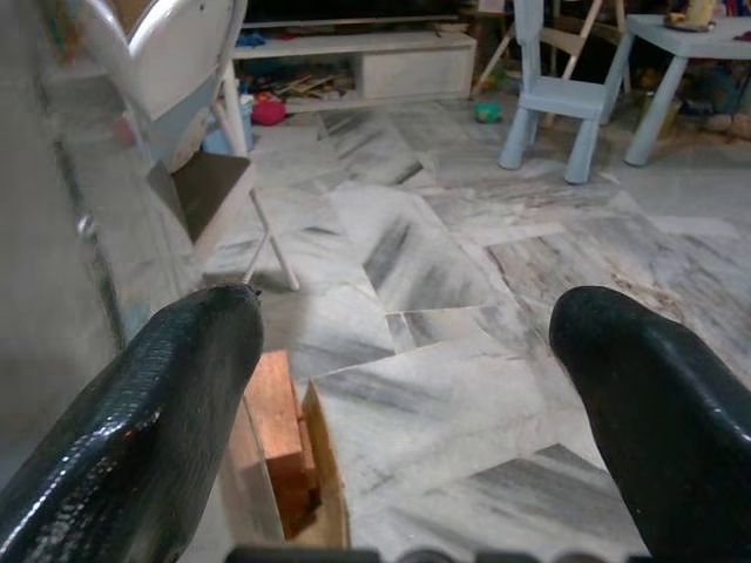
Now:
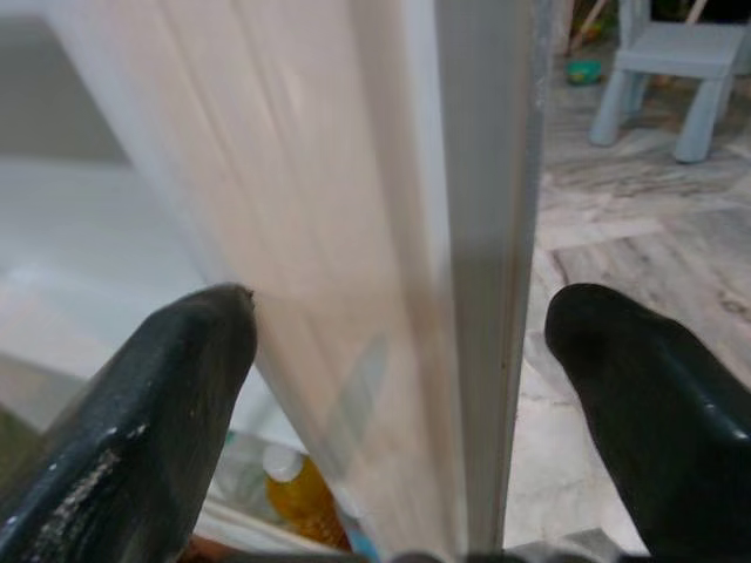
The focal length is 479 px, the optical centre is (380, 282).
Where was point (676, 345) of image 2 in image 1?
on the gripper
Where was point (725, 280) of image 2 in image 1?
[615, 266]
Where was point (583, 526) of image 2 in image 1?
[546, 443]
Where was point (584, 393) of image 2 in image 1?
on the gripper
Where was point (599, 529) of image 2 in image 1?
[558, 443]
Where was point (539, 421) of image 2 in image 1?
[499, 372]
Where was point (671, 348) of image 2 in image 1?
on the gripper
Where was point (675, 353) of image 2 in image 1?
on the gripper
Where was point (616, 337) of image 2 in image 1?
on the gripper
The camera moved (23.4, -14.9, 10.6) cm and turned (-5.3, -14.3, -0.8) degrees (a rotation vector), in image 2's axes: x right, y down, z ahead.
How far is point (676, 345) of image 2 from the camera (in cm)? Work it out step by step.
In image 1: it moves with the camera, so can't triangulate
Depth by eye ≈ 6.9 cm
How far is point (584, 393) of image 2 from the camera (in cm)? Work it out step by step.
In image 1: it moves with the camera, so can't triangulate
Depth by eye ≈ 9.2 cm
